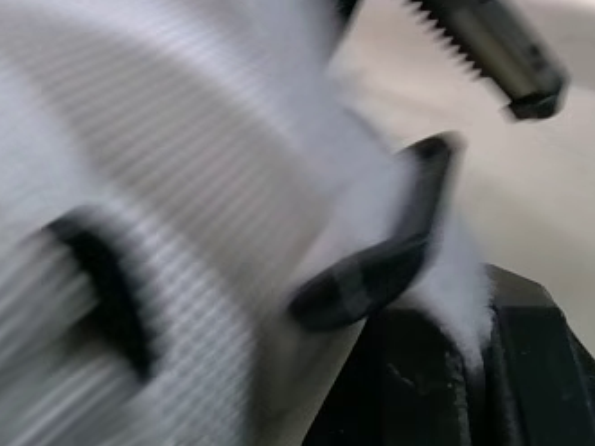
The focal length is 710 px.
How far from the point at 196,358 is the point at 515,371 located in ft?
0.10

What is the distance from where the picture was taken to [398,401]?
0.06 meters

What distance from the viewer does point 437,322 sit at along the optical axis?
67 millimetres

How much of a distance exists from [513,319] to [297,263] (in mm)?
22

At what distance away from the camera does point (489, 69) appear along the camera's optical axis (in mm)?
144

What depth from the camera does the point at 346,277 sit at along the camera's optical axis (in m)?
0.06

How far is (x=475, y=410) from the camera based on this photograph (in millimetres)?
64

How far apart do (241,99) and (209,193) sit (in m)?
0.01

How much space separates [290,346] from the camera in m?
0.07

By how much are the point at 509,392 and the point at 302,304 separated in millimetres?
21

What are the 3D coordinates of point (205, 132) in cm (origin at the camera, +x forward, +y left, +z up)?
(6.9, 0.9, 0.9)

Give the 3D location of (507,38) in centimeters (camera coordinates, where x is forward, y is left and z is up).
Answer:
(14.0, -4.2, 3.7)

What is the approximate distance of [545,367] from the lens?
6.3cm

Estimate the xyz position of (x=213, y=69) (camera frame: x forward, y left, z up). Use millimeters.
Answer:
(73, 8, 15)

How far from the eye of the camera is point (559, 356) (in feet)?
0.21

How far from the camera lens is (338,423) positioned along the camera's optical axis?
6.1 cm
